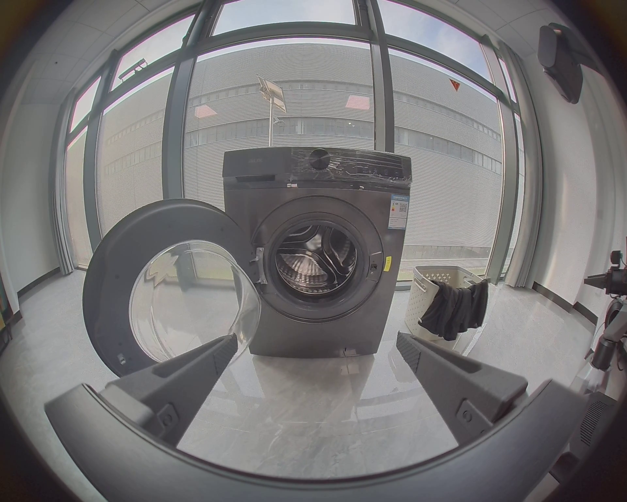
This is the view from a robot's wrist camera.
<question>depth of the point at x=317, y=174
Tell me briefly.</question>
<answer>Seen from the camera, the point at x=317, y=174 lies at a depth of 450 millimeters.</answer>
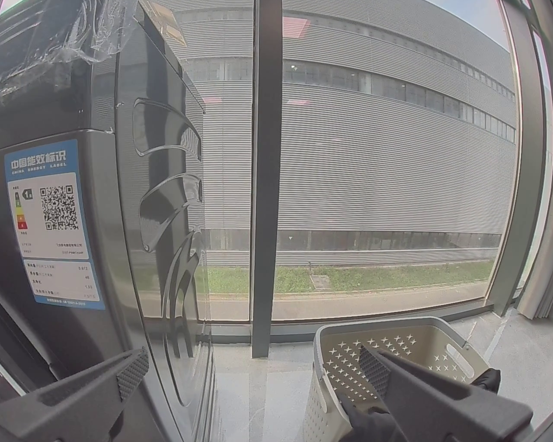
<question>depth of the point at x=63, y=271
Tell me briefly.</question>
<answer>Seen from the camera, the point at x=63, y=271 lies at a depth of 103 millimeters.</answer>
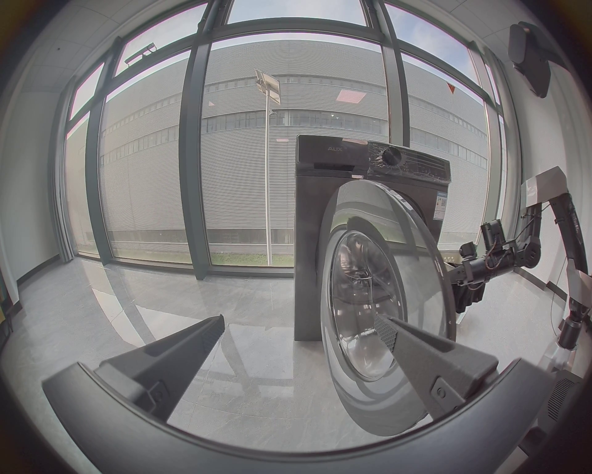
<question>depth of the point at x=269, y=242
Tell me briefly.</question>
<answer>Seen from the camera, the point at x=269, y=242 lies at a depth of 1207 millimeters.</answer>
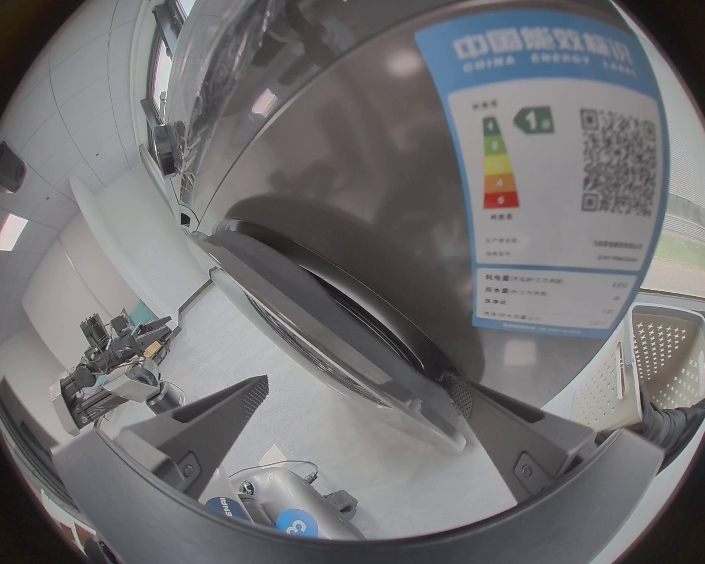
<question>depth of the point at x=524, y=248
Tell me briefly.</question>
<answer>Seen from the camera, the point at x=524, y=248 lies at a depth of 43 millimeters.</answer>
